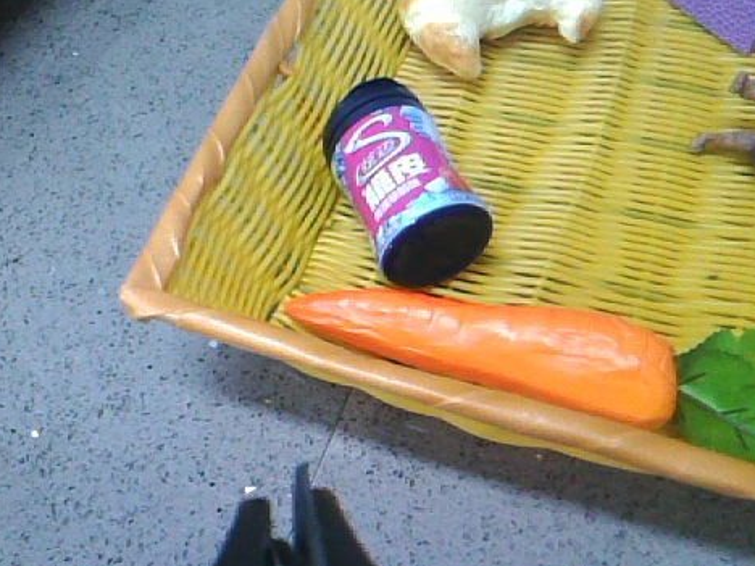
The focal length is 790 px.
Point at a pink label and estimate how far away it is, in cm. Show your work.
Position in the image: (407, 183)
Edge pixels: (349, 191), (439, 141)
Size in the image = sqrt((439 - 349)**2 + (191 - 141)**2) = 103 px
Actual size ~ 4.1 cm
Depth = focal length * actual size / size in the image = 790 * 4.1 / 103 = 31.4 cm
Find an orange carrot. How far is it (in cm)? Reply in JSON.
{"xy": [489, 350], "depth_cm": 28.3}
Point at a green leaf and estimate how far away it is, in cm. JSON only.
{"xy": [739, 394], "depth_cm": 26.1}
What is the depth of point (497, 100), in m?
0.40
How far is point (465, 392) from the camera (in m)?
0.24
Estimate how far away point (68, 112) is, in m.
0.42
